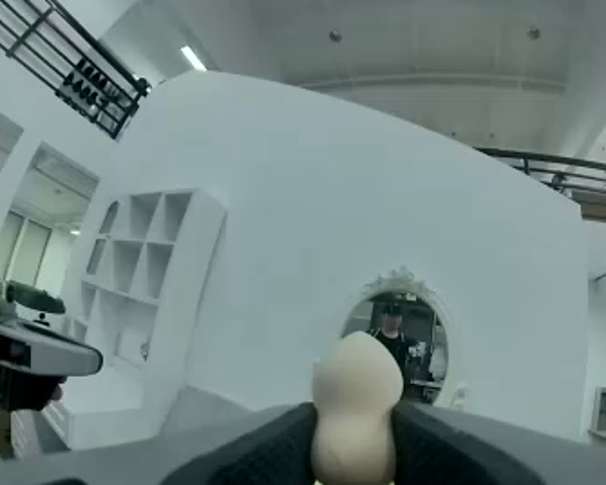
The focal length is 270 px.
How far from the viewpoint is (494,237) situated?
3.256 ft

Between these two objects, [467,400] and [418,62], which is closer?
[467,400]

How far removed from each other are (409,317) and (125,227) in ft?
5.963

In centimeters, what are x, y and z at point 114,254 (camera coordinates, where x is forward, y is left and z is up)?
(169.4, 124.9, -5.2)

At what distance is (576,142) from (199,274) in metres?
5.822

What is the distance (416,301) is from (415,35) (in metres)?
4.708

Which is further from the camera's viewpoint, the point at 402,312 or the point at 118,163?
the point at 118,163

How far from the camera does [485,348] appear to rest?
850 millimetres

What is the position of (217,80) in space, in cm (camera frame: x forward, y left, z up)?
(245.9, 84.0, 153.5)

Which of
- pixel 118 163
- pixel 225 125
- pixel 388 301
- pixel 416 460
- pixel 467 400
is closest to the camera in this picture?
pixel 416 460

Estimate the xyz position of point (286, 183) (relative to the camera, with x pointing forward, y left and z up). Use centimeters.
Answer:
(156.4, 9.6, 33.3)

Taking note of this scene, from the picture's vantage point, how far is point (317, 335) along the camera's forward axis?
3.786 ft

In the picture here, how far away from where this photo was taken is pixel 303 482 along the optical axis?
0.276ft

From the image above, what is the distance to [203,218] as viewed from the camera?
1.537 m

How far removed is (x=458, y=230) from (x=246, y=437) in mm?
1215

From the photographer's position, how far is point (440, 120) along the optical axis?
15.955ft

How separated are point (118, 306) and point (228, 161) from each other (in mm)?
1179

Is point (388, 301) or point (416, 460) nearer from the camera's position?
point (416, 460)

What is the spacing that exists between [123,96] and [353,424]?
4.463 metres

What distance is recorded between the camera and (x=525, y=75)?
3309 mm

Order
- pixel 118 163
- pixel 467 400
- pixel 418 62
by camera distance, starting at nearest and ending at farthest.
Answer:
pixel 467 400, pixel 118 163, pixel 418 62

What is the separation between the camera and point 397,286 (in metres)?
1.060

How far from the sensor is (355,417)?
8.9 centimetres
